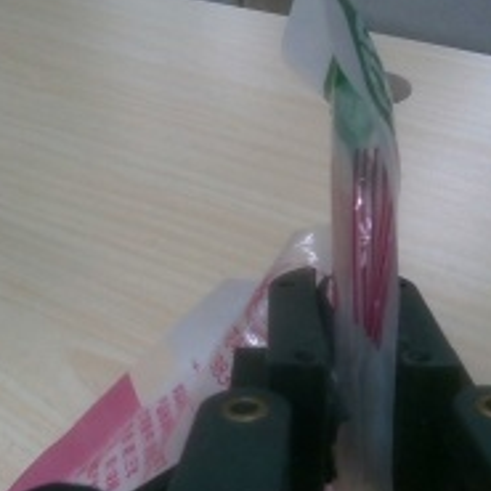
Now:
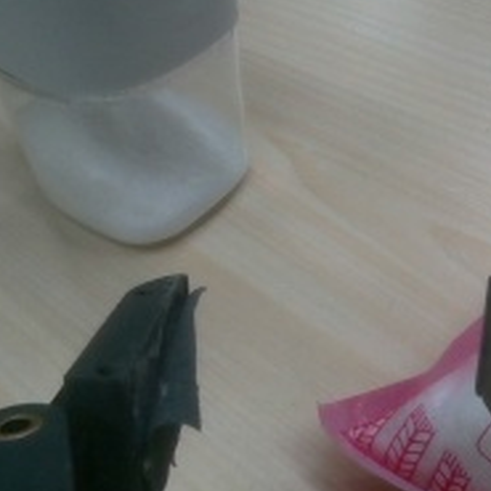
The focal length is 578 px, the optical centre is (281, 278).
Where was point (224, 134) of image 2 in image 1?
out of view
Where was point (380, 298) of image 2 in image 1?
[0, 442]
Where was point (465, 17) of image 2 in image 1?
[164, 123]
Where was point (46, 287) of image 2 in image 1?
out of view
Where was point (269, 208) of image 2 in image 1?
out of view
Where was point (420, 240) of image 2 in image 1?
[57, 370]
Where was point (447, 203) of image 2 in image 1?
[93, 325]
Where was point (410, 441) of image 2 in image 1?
out of view
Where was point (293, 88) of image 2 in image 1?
out of view
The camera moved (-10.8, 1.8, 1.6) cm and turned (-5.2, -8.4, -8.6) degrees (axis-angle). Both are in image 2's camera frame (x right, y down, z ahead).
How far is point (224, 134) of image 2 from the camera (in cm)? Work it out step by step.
Same point in image 1: out of view, so can't triangulate
Depth by eye ≈ 20.5 cm
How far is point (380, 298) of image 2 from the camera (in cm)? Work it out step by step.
Same point in image 1: (0, 442)
Lens distortion: small
Without the rotation = (0, 442) rotated by (5.2, 8.4, 8.6) degrees = (87, 345)
Disparity in x = 87 − 380 = -293 px
Pixels from centre = 87 − 281 = -194 px
Depth = (focal length × move right − pixels from centre × move ahead) / disparity = (578 × (-10.8) − (-194) × 1.6) / (-293) = (-6242.4 − (-310.4)) / (-293) = -5932 / (-293) = 20.2 cm
